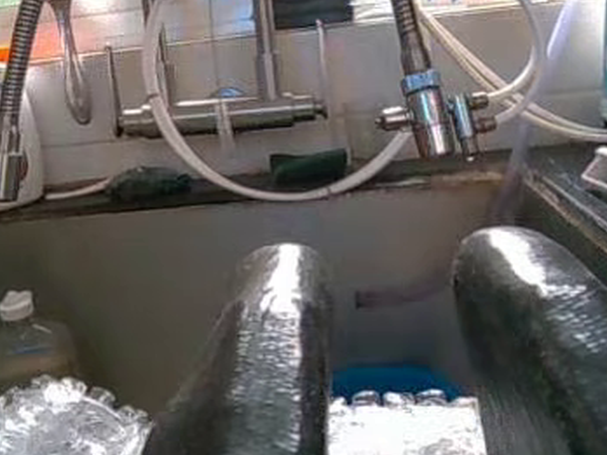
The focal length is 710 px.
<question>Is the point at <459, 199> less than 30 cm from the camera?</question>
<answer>no</answer>
